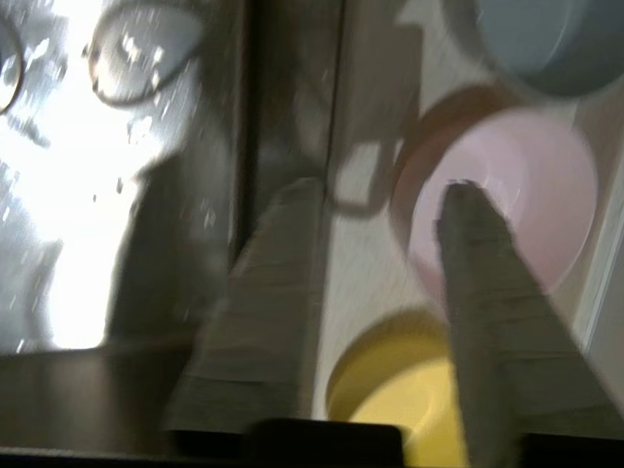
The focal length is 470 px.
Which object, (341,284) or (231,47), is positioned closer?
(341,284)

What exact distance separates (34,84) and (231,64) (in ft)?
0.53

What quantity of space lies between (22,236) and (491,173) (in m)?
0.40

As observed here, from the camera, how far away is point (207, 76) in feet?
1.39

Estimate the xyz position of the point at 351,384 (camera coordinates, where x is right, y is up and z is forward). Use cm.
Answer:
(2.6, -9.8, 30.6)

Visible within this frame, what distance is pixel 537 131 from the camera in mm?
269

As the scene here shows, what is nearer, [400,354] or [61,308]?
[400,354]

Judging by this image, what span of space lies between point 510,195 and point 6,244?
419 mm

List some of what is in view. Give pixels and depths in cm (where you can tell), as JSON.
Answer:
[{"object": "pink bowl", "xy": [509, 196], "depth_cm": 29.3}, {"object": "yellow-green bowl", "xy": [398, 387]}, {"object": "pale grey-blue bowl", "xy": [559, 20]}, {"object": "sink", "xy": [32, 182], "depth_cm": 41.7}]

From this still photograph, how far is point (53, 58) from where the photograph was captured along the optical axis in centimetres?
39.3

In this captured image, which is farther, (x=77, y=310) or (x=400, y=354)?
(x=77, y=310)

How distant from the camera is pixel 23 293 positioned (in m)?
0.44

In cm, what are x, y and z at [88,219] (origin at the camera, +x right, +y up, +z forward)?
(-20.2, 1.3, 43.8)

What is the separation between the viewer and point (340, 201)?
272 millimetres

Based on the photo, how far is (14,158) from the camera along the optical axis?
40.8 cm

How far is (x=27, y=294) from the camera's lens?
17.42 inches

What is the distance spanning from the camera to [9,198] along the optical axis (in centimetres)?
41.6

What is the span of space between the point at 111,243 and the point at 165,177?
0.08 m
